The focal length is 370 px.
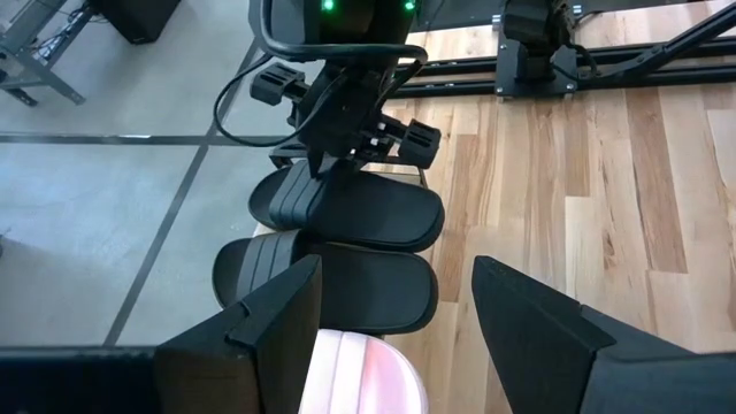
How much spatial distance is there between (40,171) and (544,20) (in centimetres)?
323.5

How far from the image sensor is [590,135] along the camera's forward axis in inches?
22.65

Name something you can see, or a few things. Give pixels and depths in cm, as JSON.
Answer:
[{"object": "pink slide", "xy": [358, 368], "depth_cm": 31.8}]

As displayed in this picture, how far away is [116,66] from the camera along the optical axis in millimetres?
2968

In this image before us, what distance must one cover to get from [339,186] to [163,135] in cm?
236.3

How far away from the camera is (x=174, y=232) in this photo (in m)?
1.93

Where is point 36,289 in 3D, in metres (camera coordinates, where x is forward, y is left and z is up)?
(2.014, 1.829, -0.431)

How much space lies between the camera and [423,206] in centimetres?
39.6

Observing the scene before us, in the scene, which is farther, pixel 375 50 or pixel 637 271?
pixel 637 271

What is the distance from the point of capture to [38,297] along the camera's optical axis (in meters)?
1.98

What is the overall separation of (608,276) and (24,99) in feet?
13.82

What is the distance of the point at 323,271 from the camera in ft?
1.27

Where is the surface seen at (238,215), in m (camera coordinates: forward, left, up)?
(1.866, 0.662, -0.026)

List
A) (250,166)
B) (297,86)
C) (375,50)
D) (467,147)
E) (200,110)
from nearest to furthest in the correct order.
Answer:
1. (375,50)
2. (297,86)
3. (467,147)
4. (250,166)
5. (200,110)

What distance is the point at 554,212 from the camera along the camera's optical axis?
0.53 metres

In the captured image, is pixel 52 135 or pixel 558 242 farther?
pixel 52 135

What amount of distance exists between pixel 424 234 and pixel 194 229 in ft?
5.90

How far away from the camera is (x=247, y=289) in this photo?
377mm
